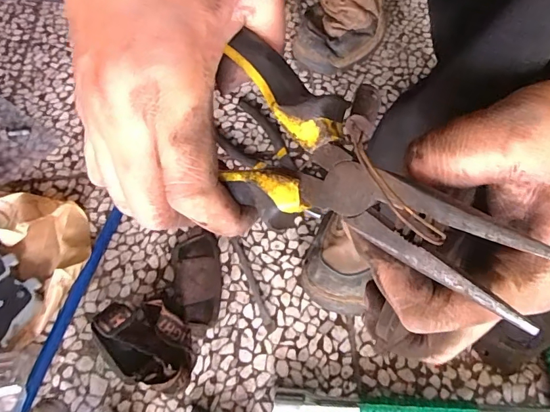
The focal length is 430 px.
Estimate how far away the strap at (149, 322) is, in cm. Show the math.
Opposite edges: (102, 355), (220, 251)
True span: about 14.9 cm
Apparent span = sqrt((220 - 102)^2 + (355 - 251)^2) = 157 px
Depth = focal length * true span / apparent span = 430 * 14.9 / 157 = 40.8 cm
